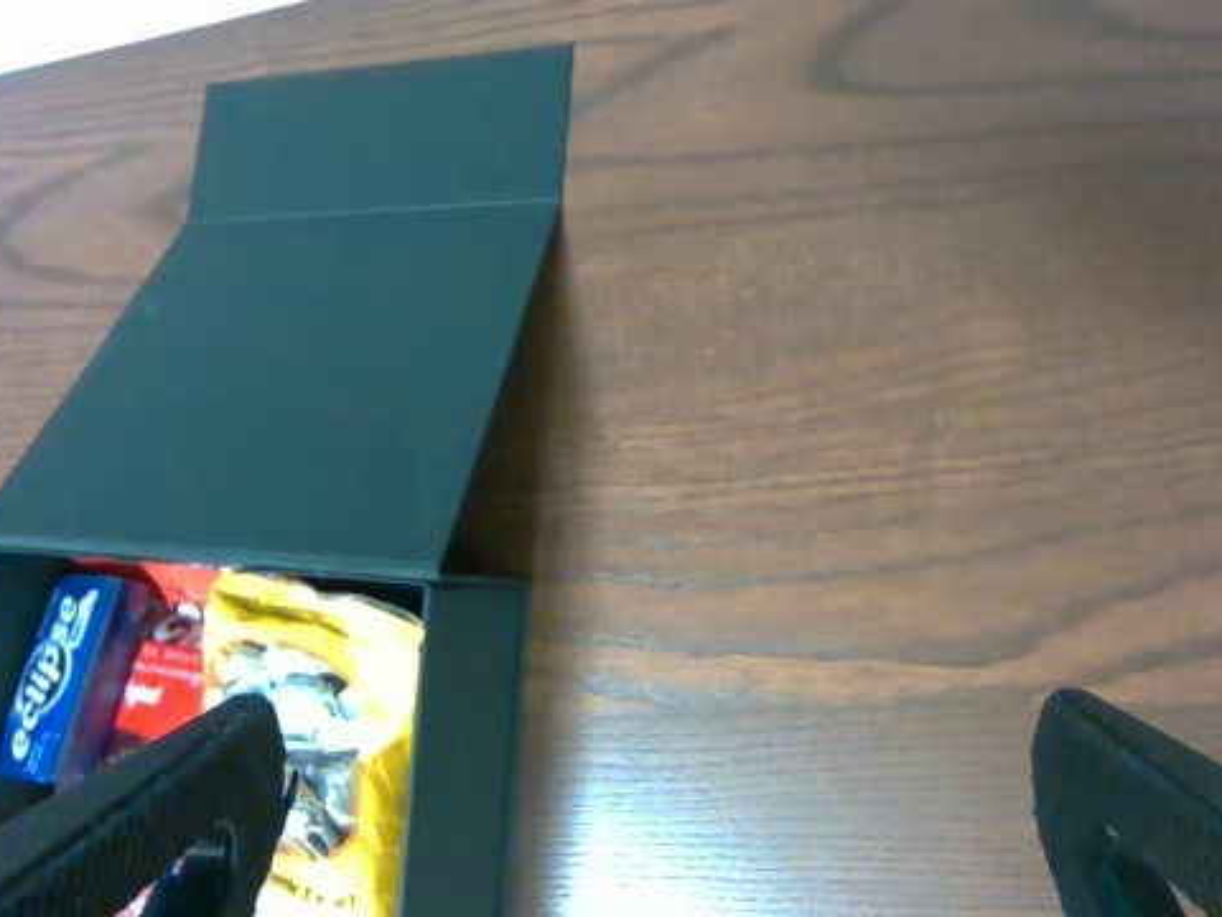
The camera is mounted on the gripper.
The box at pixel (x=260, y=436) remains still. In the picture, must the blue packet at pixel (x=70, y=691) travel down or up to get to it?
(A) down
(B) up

B

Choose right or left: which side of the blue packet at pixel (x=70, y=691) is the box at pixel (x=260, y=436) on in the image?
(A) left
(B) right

B

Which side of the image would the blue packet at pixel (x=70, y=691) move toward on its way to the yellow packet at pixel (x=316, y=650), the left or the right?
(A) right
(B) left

A

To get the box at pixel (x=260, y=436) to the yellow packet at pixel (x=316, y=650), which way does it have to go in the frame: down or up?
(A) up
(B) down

B

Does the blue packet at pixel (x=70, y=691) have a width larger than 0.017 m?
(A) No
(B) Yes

B

